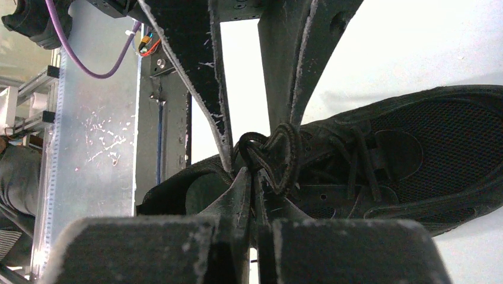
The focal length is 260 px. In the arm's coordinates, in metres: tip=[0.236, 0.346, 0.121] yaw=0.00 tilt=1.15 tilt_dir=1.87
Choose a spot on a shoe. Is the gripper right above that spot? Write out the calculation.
Shoe: pixel (398, 160)
Going straight down, the gripper lands at: (321, 178)
Gap right in the picture ≈ 0.072 m
Gap up in the picture ≈ 0.006 m
Picture right, in the arm's axes = (cos(yaw), sin(yaw)) = (cos(0.00), sin(0.00)) = (1.000, 0.000)
Picture up, in the arm's axes = (-sin(yaw), cos(yaw)) = (0.000, 1.000)
Move = gap right * picture right + gap up * picture up = 0.072 * (1.000, 0.000) + 0.006 * (0.000, 1.000) = (0.072, 0.006) m
Goal = tip + move = (0.236, 0.346) + (0.072, 0.006) = (0.308, 0.352) m
Length of the move = sqrt(0.072^2 + 0.006^2) = 0.072 m
Lined up (within 0.02 m)? 0.072 >= 0.02, so no
